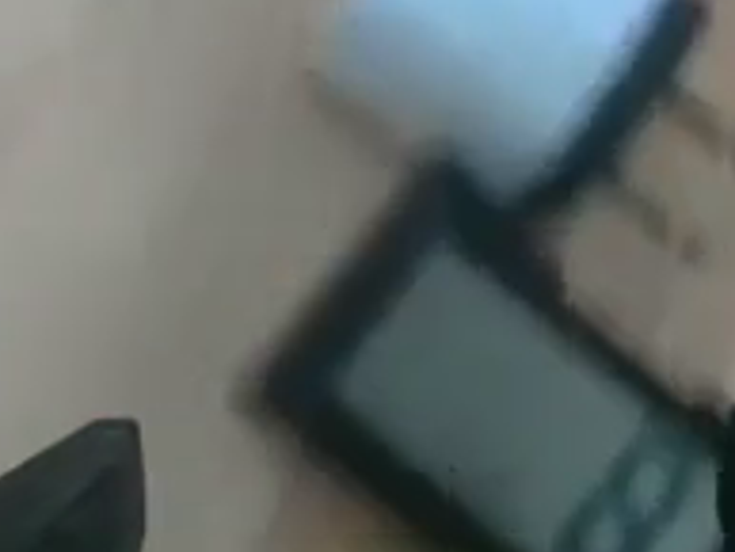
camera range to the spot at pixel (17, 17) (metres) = 0.146
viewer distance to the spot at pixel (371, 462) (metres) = 0.134
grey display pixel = (527, 492)
